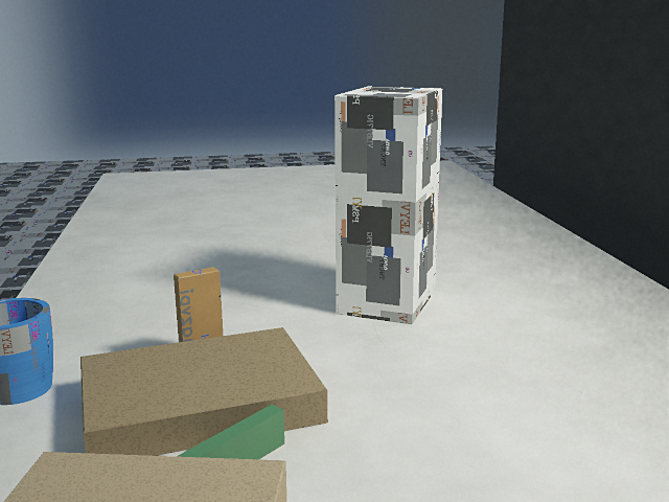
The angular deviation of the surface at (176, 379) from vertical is 90 deg.
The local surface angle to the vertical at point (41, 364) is 6 deg.
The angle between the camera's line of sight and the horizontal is 18 deg.
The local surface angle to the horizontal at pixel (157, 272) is 0 deg.
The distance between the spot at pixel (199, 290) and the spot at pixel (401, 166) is 179mm.
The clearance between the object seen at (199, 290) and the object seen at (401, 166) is 111mm.
